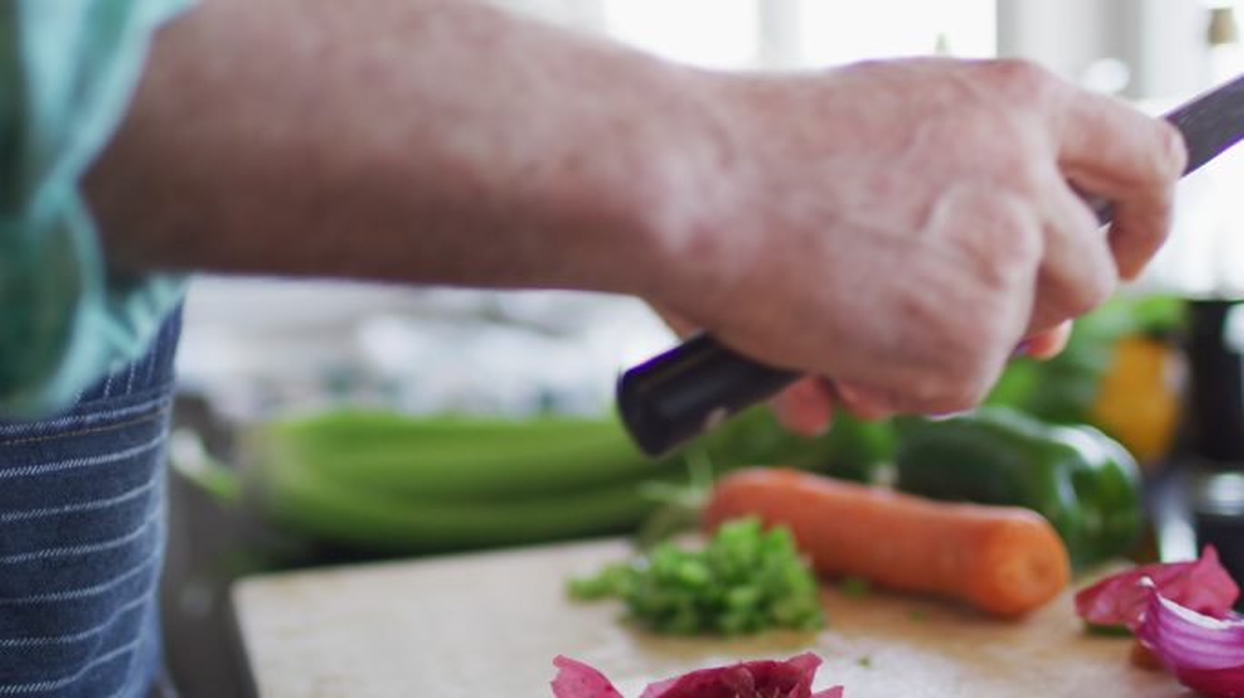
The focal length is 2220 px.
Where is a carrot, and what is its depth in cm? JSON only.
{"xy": [904, 538], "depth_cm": 91.2}
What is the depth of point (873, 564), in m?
0.920
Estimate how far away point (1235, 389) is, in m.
1.045
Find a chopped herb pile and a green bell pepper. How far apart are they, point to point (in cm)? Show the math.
Chopped herb pile: pixel (715, 584), depth ≈ 86.9 cm
Green bell pepper: pixel (1030, 475), depth ≈ 92.6 cm
Gap in the image plane ≈ 13.9 cm
Depth gap = 92.6 - 86.9 = 5.7 cm
Distance = sqrt(gap in the image plane^2 + depth gap^2) = sqrt(13.9^2 + 5.7^2) = 15.0 cm
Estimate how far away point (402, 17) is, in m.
0.559
